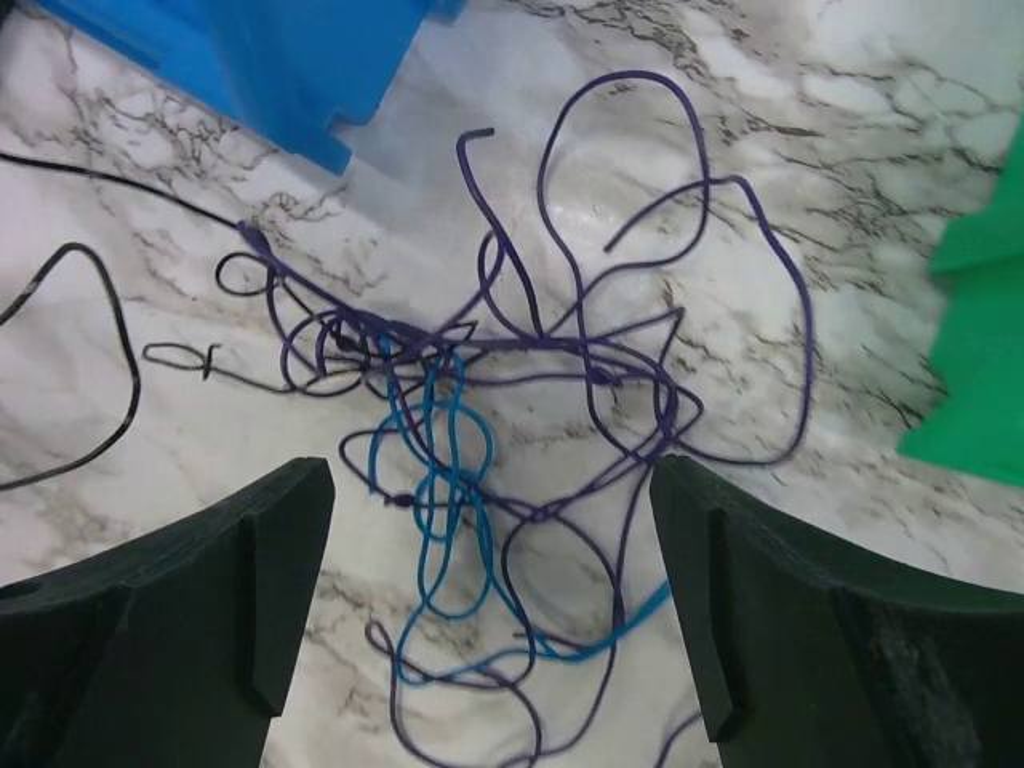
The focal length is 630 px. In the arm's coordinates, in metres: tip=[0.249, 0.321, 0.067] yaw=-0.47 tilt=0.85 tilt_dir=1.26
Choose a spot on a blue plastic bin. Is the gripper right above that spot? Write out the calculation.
Blue plastic bin: pixel (285, 68)
Going straight down, the gripper lands at: (526, 443)
Offset right in the picture ≈ -0.044 m
Offset up in the picture ≈ 0.094 m
Picture right, in the arm's axes = (cos(yaw), sin(yaw)) = (cos(-0.47), sin(-0.47)) = (0.892, -0.453)
Picture up, in the arm's axes = (-sin(yaw), cos(yaw)) = (0.453, 0.892)
Move = offset right * picture right + offset up * picture up = -0.044 * (0.892, -0.453) + 0.094 * (0.453, 0.892) = (0.003, 0.104) m
New position = tip + move = (0.249, 0.321) + (0.003, 0.104) = (0.252, 0.425) m
Distance to move = sqrt(0.003^2 + 0.104^2) = 0.104 m
Lined up (within 0.02 m)? 0.104 >= 0.02, so no
